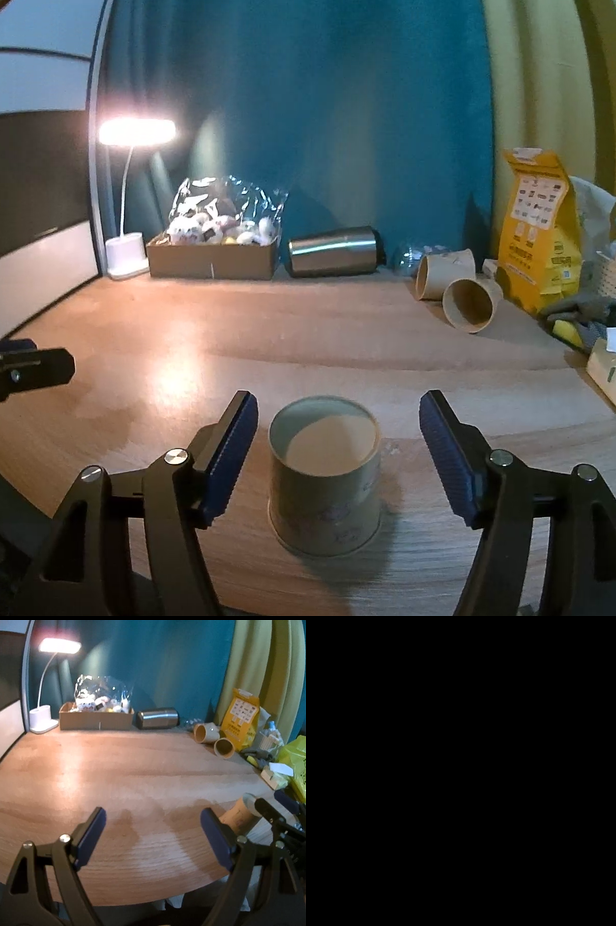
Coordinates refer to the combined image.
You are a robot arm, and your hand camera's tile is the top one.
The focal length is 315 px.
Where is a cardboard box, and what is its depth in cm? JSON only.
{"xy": [213, 257], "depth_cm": 51.8}
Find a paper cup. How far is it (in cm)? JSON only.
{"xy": [325, 471], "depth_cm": 12.0}
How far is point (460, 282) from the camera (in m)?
0.39
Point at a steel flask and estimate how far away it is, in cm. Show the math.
Position in the image: (333, 249)
Edge pixels: (290, 258), (382, 248)
Size in the image = sqrt((382 - 290)**2 + (258 - 248)**2) = 93 px
Physical size ~ 16.5 cm
Distance = focal length * physical size / size in the image = 315 * 16.5 / 93 = 55.9 cm
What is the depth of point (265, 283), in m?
0.53
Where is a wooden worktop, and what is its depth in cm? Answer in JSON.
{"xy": [242, 346], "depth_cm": 34.7}
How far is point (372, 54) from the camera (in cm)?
43.7
